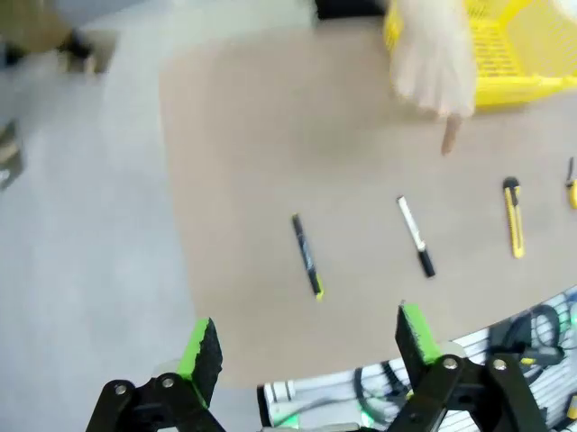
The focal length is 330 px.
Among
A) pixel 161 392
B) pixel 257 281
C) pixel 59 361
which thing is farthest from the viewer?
pixel 59 361

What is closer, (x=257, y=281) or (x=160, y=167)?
(x=257, y=281)

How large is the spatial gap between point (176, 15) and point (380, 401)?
6.254 ft

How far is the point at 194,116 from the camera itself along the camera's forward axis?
502 mm

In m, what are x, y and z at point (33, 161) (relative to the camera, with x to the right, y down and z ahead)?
(-1.414, -0.320, 1.403)

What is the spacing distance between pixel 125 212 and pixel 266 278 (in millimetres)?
1163

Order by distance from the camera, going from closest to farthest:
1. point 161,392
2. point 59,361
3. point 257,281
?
1. point 161,392
2. point 257,281
3. point 59,361

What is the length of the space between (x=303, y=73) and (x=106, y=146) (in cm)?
128.5

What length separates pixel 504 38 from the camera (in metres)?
0.50

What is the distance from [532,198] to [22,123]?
229.7cm

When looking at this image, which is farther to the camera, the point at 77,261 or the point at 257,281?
the point at 77,261

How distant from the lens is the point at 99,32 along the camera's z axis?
1455mm

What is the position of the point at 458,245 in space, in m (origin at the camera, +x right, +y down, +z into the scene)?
(0.281, 0.043, 0.485)

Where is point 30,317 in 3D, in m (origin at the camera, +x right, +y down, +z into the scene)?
(-1.469, 0.562, 1.380)

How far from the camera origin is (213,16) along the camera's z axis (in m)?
1.46

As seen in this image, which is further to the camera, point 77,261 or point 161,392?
point 77,261

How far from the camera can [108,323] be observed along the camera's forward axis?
4.495ft

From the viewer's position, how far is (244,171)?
1.623 ft

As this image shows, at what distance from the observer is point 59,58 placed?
4.679 feet

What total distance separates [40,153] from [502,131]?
1995 millimetres

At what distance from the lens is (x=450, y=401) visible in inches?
3.05

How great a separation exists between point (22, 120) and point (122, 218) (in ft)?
3.31

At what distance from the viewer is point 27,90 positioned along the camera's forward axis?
1429 mm
